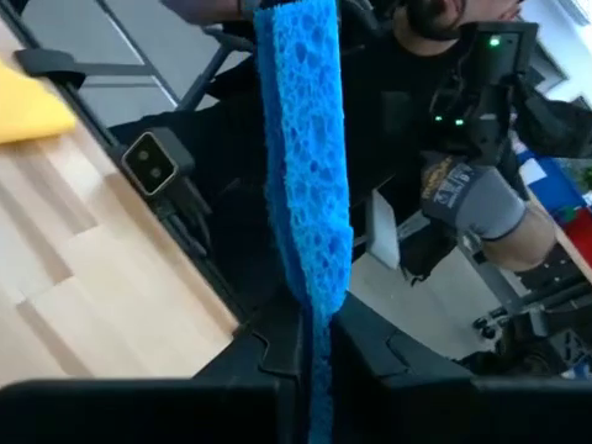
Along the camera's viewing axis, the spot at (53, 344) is 24.4 centimetres out.
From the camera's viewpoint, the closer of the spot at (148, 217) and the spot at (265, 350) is the spot at (265, 350).
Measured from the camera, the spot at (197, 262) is 37.6 centimetres away.
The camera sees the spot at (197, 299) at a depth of 35.5 centimetres.
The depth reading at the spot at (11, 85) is 31.3 centimetres.
